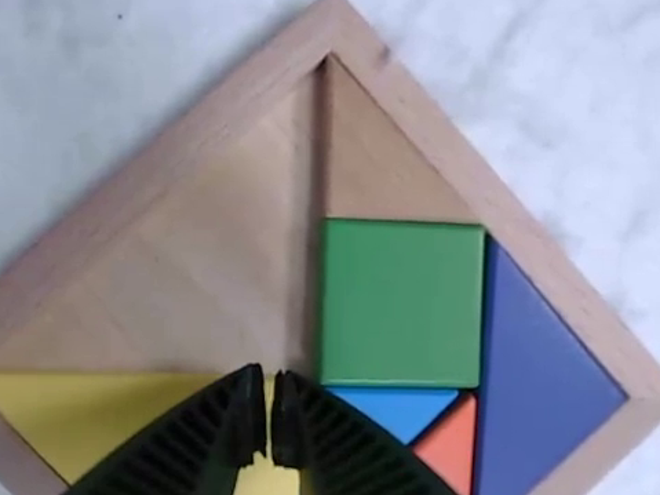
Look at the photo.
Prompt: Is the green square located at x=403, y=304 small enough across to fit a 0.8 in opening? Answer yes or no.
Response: no

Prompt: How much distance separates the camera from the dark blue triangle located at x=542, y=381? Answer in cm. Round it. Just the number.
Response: 14

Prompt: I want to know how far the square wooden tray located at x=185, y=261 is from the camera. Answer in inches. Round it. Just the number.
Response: 5

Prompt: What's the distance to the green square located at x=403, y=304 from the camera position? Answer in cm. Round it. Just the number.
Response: 13

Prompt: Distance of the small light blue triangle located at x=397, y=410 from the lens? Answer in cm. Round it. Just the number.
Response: 13

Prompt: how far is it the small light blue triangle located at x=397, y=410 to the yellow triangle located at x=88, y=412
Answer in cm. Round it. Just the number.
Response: 7

